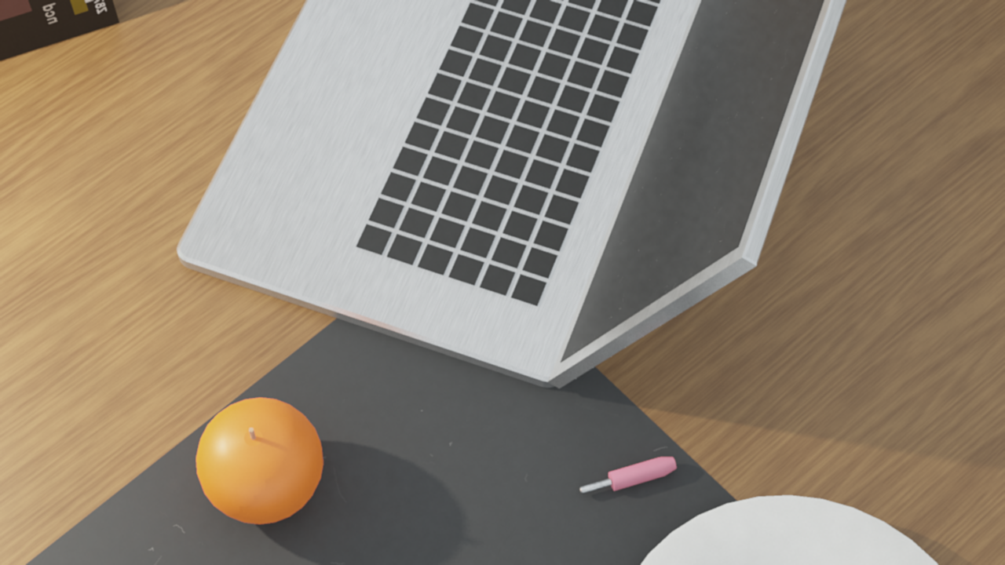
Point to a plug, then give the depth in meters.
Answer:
[634, 475], 0.949 meters

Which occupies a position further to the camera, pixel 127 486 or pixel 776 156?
pixel 127 486

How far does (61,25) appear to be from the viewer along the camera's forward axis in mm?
1081

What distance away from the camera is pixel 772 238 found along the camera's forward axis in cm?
103.2

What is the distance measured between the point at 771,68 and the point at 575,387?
0.705 feet

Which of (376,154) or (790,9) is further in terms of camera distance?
(376,154)

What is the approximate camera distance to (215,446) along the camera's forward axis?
904 millimetres

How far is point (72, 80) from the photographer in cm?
108.0

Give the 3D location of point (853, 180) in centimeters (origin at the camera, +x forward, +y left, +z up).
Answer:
(105.2, -21.1, 6.1)

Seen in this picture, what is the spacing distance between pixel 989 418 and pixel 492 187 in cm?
31.1

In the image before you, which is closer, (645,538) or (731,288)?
(645,538)

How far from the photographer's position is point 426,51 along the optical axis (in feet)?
3.538

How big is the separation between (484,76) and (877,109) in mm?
242

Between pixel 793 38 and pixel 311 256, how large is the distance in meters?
0.306

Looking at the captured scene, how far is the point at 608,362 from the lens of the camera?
0.992m

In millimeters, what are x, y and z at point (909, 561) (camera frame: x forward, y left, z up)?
(923, -214, -147)

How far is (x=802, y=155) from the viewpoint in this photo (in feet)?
3.477

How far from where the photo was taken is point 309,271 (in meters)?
1.004
